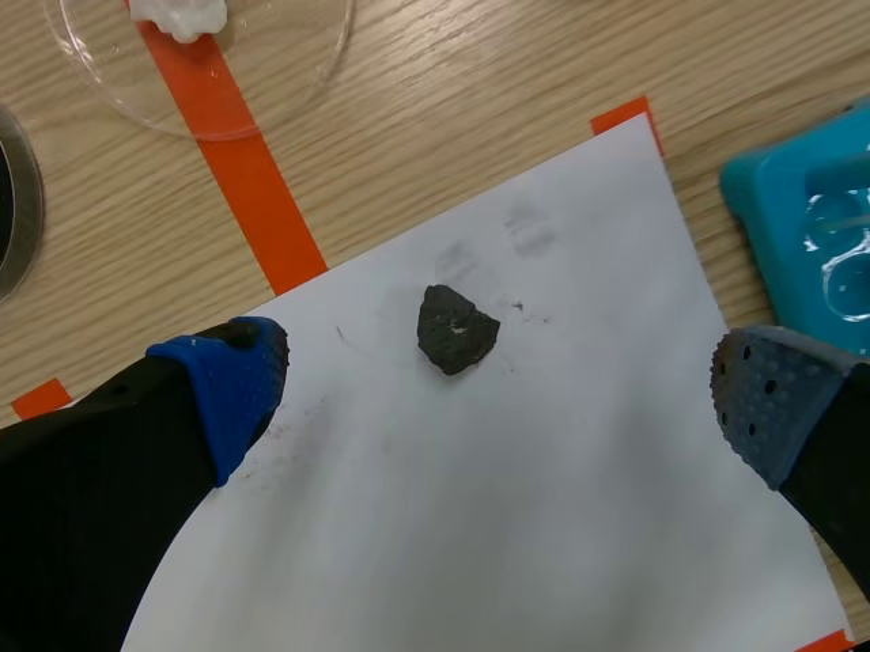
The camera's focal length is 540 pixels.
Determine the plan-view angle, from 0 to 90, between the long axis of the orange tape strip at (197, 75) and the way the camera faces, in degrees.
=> 23
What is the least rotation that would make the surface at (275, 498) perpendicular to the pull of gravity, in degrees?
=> 0
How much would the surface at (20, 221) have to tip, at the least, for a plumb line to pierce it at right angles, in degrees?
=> 63
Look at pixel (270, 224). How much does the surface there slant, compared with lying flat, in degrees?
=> 0
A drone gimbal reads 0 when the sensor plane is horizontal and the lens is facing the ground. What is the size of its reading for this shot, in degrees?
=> 8
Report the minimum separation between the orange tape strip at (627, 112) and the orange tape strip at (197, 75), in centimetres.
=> 9.6
